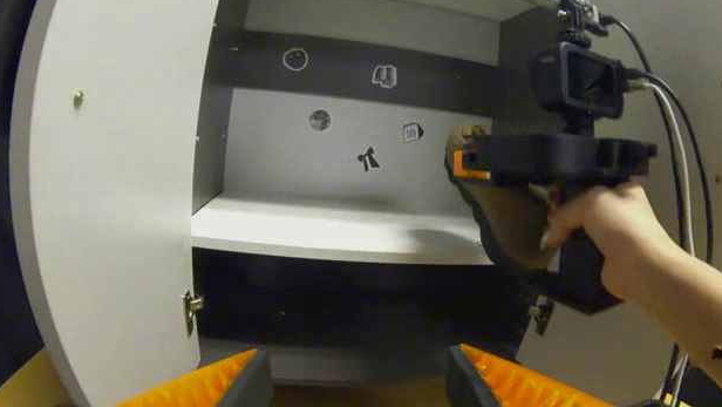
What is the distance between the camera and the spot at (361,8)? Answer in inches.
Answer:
23.8
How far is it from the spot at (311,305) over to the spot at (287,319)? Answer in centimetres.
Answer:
6.5
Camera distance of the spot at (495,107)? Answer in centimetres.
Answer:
67.7
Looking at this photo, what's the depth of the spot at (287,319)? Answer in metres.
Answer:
0.570
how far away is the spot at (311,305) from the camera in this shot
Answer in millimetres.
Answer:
625
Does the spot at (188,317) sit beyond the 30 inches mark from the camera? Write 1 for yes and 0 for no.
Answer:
0
